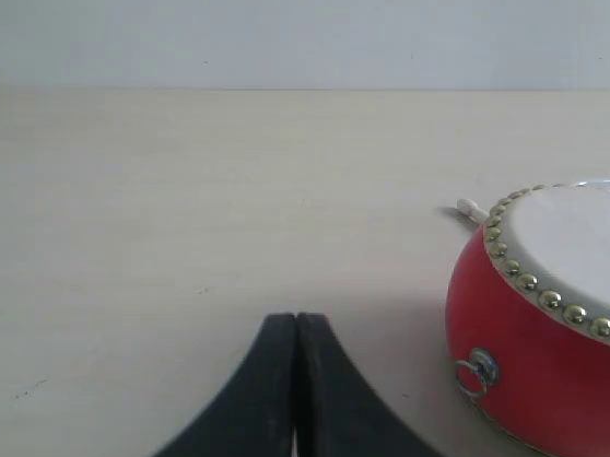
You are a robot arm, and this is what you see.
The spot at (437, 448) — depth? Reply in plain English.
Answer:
Roughly 0.301 metres from the viewpoint.
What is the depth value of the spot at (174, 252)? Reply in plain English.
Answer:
It's roughly 0.418 metres from the lens.
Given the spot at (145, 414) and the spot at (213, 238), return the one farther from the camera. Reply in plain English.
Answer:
The spot at (213, 238) is further.
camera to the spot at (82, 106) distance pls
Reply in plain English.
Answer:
It's about 0.611 metres away.
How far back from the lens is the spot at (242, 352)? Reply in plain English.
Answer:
About 0.345 metres from the camera.
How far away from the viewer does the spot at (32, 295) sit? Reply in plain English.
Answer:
Maybe 0.374 metres.
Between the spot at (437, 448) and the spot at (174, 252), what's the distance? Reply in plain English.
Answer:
~0.233 metres
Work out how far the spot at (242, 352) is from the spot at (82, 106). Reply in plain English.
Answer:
They're about 0.406 metres apart.
